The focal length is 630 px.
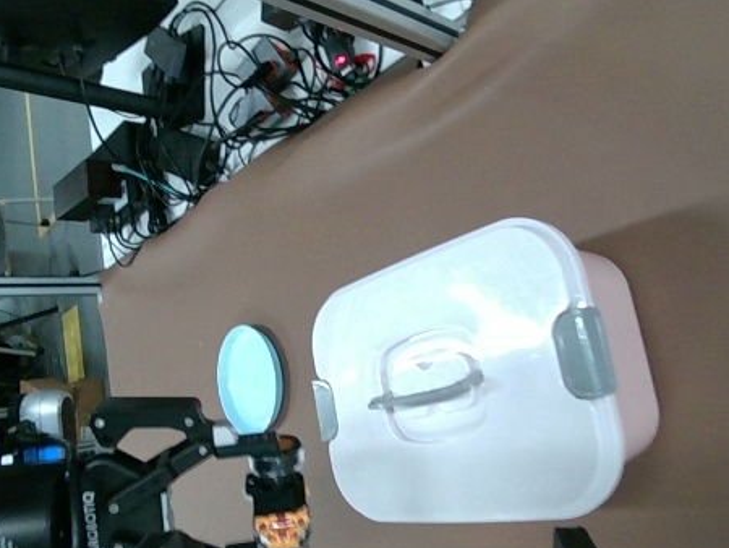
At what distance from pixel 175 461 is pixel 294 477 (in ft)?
0.26

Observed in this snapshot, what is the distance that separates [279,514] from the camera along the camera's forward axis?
413 mm

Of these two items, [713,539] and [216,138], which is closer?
[713,539]

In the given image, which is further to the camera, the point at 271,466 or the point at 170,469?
the point at 271,466

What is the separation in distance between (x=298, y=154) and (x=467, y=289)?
517 millimetres

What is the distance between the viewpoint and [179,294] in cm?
127.3

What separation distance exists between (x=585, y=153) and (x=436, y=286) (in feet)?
0.69

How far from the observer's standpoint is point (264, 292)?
1037 millimetres

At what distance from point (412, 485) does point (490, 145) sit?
374 mm

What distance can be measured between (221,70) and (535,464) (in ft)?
2.97

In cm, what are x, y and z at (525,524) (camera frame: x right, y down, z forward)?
(17.4, 27.1, 65.1)

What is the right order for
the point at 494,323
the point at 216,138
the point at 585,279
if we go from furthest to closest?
the point at 216,138, the point at 494,323, the point at 585,279

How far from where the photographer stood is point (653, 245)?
55.6 centimetres

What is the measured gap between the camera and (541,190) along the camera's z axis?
64.6cm

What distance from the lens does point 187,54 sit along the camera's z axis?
1.21 m

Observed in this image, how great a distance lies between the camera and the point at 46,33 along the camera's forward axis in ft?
3.54

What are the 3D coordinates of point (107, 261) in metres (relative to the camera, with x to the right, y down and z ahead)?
(-0.614, -0.027, 1.555)

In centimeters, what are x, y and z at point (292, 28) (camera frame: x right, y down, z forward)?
(-10.7, -37.1, 98.1)

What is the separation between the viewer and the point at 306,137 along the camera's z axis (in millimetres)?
952

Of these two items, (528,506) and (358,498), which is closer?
(528,506)

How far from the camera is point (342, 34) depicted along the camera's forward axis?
0.88m

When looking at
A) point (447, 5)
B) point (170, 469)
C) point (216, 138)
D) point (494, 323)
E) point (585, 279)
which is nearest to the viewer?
point (170, 469)

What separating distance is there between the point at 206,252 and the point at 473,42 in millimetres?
664
